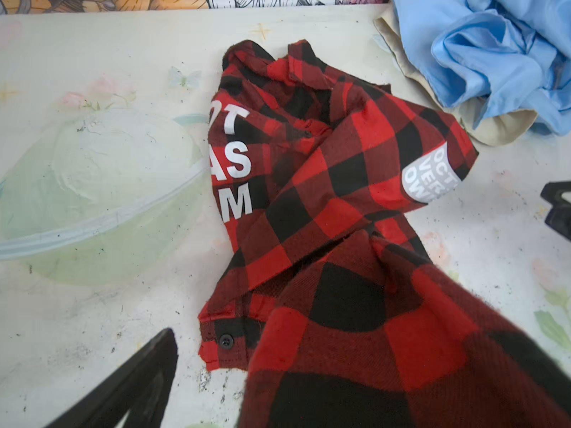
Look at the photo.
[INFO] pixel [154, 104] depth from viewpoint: 311 mm
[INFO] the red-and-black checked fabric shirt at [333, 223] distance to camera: 216 mm
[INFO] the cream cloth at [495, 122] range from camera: 365 mm
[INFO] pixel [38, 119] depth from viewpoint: 287 mm
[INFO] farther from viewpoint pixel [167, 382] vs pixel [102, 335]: Pixel [102, 335]
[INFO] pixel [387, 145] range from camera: 227 mm
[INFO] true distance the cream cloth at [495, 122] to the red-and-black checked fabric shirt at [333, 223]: 361 mm
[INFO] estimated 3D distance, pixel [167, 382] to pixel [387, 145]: 230 mm
